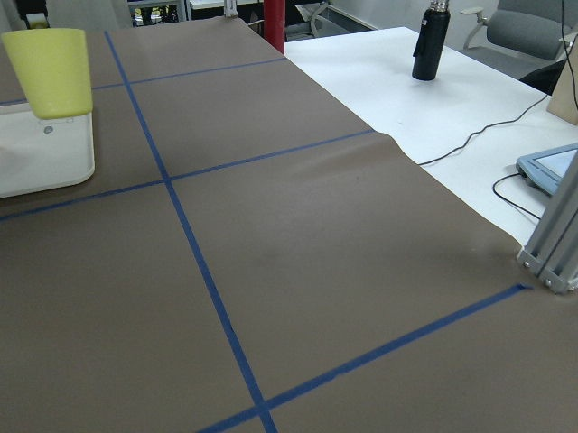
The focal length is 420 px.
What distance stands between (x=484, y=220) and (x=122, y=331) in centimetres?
50.3

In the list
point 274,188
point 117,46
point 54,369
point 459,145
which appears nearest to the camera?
point 54,369

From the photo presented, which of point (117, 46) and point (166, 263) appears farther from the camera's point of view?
point (117, 46)

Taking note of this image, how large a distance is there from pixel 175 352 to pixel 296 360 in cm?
12.7

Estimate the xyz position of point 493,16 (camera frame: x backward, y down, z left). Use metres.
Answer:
(-2.348, -1.121, -1.148)

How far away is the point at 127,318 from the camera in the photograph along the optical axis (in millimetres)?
468

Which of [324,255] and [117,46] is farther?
[117,46]

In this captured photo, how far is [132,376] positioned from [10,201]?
37.8cm

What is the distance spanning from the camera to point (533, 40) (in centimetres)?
218.6

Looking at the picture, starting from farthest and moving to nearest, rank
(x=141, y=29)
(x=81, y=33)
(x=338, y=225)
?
(x=141, y=29) > (x=338, y=225) > (x=81, y=33)

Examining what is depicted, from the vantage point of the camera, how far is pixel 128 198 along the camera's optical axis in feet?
2.07

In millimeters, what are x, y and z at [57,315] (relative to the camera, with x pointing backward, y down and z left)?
(-470, 113, 263)

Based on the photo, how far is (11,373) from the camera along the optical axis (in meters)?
0.41

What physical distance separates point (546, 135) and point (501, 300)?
703 millimetres

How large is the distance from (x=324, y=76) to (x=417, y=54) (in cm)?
27.6

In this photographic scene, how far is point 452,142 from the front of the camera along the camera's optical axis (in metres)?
0.98

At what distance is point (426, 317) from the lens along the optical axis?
0.48 meters

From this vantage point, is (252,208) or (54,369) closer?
(54,369)

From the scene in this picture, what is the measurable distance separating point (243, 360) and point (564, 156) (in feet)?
2.71

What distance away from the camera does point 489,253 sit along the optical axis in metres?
0.56

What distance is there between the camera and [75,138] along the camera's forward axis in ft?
2.49

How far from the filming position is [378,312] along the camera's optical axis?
0.48 metres

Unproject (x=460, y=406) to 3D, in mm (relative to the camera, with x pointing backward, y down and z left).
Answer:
(-400, 184, -163)
